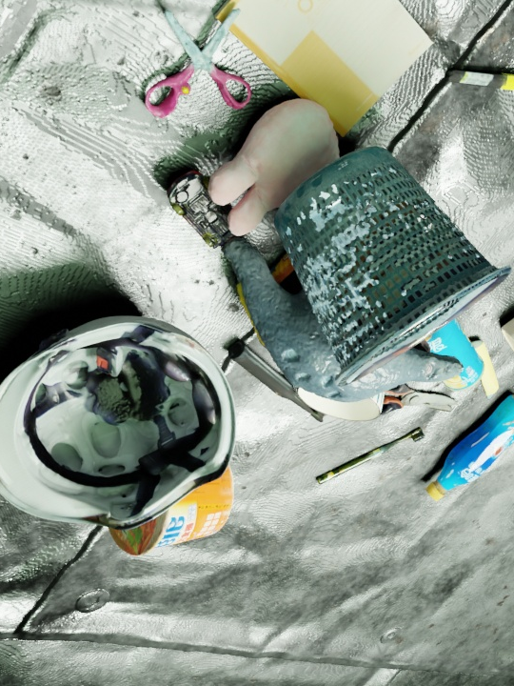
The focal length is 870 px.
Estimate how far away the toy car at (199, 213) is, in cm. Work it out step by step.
Edge pixels: (179, 176), (219, 246)
Physical size ≈ 8.7 cm
Size in pixels = √((219 − 179)² + (246 − 176)²) = 81 px
Depth = focal length × physical size / size in pixels = 870 × 8.7 / 81 = 93.4 cm
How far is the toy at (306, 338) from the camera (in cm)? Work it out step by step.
Edge pixels: (222, 246), (450, 378)
Physical size ≈ 32.1 cm
Size in pixels = √((450 − 222)² + (378 − 246)²) = 263 px
Depth = focal length × physical size / size in pixels = 870 × 32.1 / 263 = 106.2 cm
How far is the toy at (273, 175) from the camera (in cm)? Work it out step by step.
Edge pixels: (215, 204), (326, 110)
Physical size ≈ 15.5 cm
Size in pixels = √((326 − 215)² + (204 − 110)²) = 145 px
Depth = focal length × physical size / size in pixels = 870 × 15.5 / 145 = 93.0 cm
